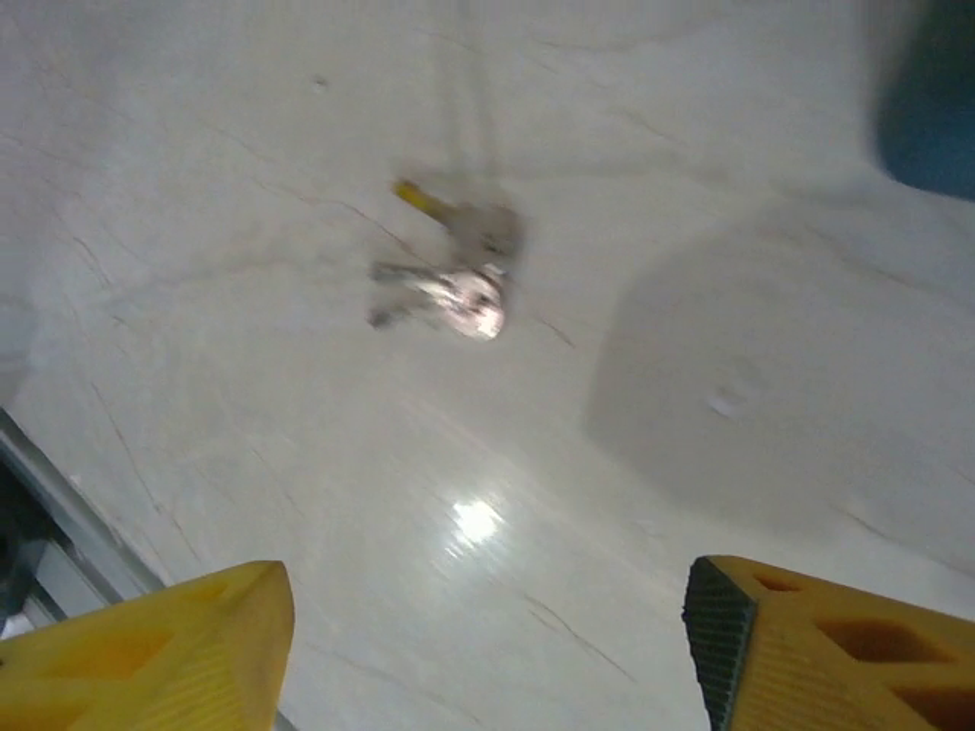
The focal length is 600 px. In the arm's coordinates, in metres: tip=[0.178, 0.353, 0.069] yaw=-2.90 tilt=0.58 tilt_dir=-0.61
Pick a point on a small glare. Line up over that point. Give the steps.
Small glare: at (474, 520)
Where the gripper would land: (582, 502)
Offset right in the picture ≈ -0.030 m
Offset up in the picture ≈ -0.008 m
Picture right, in the arm's axes = (cos(yaw), sin(yaw)) = (cos(-2.90), sin(-2.90)) = (-0.971, -0.239)
Picture up, in the arm's axes = (-sin(yaw), cos(yaw)) = (0.239, -0.971)
Move = offset right × picture right + offset up × picture up = -0.030 × (-0.971, -0.239) + (-0.008) × (0.239, -0.971) = (0.027, 0.015) m
Goal = tip + move = (0.178, 0.353) + (0.027, 0.015) = (0.205, 0.368) m
Distance to move = √(0.027² + 0.015²) = 0.031 m
Already lined up (within 0.02 m)? 0.031 ≥ 0.02, so no
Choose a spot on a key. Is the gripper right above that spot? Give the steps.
Key: at (451, 285)
Where the gripper would land: (582, 502)
Offset right in the picture ≈ -0.034 m
Offset up in the picture ≈ 0.054 m
Picture right, in the arm's axes = (cos(yaw), sin(yaw)) = (cos(-2.90), sin(-2.90)) = (-0.971, -0.239)
Picture up, in the arm's axes = (-sin(yaw), cos(yaw)) = (0.239, -0.971)
Move = offset right × picture right + offset up × picture up = -0.034 × (-0.971, -0.239) + 0.054 × (0.239, -0.971) = (0.046, -0.044) m
Goal = tip + move = (0.178, 0.353) + (0.046, -0.044) = (0.224, 0.309) m
Distance to move = √(0.046² + (-0.044)²) = 0.064 m
Lined up (within 0.02 m)? 0.064 ≥ 0.02, so no
